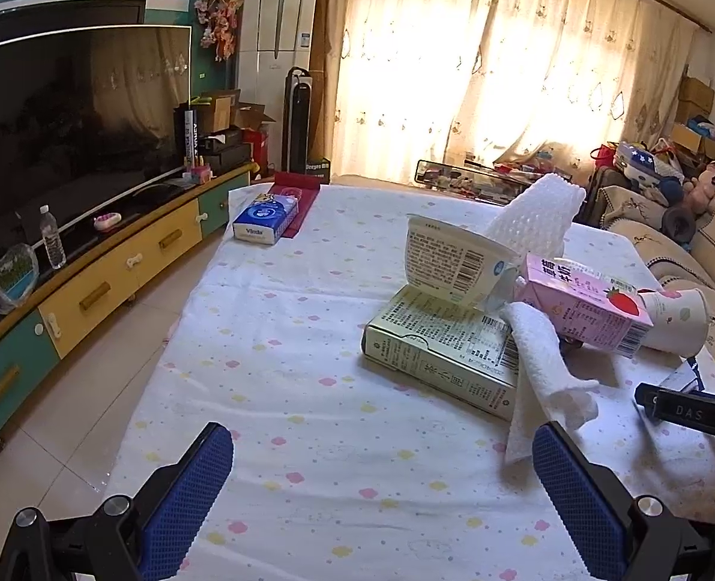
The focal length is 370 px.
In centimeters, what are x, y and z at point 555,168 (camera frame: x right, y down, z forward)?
(149.9, -98.0, 244.8)

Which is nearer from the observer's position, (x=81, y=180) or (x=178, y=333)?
(x=178, y=333)

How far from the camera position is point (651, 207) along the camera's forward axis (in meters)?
1.687

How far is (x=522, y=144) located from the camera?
2.504m

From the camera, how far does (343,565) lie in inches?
5.52

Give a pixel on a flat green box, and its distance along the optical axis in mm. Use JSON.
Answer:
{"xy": [441, 352], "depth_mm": 230}

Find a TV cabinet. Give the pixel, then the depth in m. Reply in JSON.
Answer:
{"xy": [69, 304], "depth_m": 1.029}

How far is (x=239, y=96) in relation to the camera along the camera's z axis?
7.075 feet

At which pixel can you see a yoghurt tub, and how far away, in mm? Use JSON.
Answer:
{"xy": [453, 259], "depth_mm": 246}

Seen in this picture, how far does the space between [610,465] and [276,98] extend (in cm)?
261.9

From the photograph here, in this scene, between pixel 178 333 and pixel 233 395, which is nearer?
pixel 233 395

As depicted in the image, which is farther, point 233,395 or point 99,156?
point 99,156

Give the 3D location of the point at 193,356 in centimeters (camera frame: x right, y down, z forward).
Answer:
(-12.2, 4.6, 25.1)

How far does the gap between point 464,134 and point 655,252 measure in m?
1.737

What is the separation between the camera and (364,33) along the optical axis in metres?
2.336

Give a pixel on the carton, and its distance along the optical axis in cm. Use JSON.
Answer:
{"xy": [585, 304], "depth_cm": 24.1}

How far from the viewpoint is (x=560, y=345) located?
269 mm

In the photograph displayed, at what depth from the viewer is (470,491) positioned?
178 mm

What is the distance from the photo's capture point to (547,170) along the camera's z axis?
95.98 inches

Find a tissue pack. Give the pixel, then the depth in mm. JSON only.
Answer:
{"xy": [264, 220], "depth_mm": 399}

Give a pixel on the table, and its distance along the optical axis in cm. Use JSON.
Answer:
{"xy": [321, 532], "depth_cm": 15.5}

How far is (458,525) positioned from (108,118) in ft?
6.061

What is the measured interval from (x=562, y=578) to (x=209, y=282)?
0.360 metres
